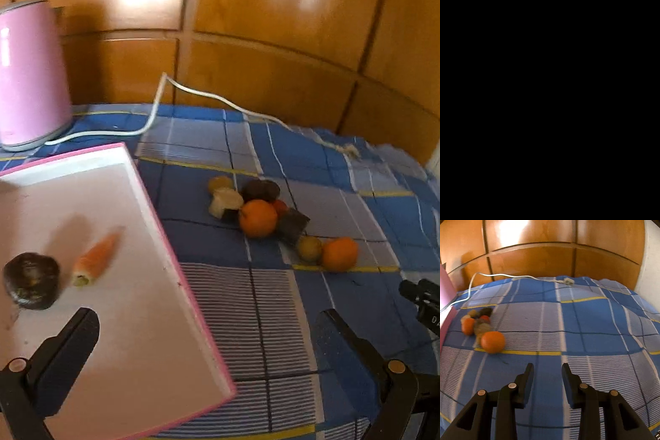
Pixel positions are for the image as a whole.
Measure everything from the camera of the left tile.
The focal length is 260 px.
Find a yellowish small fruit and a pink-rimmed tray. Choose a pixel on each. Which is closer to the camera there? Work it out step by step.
Yellowish small fruit: at (309, 248), depth ≈ 24.4 cm
Pink-rimmed tray: at (185, 288), depth ≈ 17.6 cm
Depths: 17.6 < 24.4
Closer: pink-rimmed tray
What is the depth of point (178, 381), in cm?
15.5
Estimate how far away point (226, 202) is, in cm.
26.5
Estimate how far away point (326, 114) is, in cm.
50.3
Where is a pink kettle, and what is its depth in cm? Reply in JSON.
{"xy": [26, 74], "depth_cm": 24.8}
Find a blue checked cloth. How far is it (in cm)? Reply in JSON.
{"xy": [293, 158], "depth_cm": 39.7}
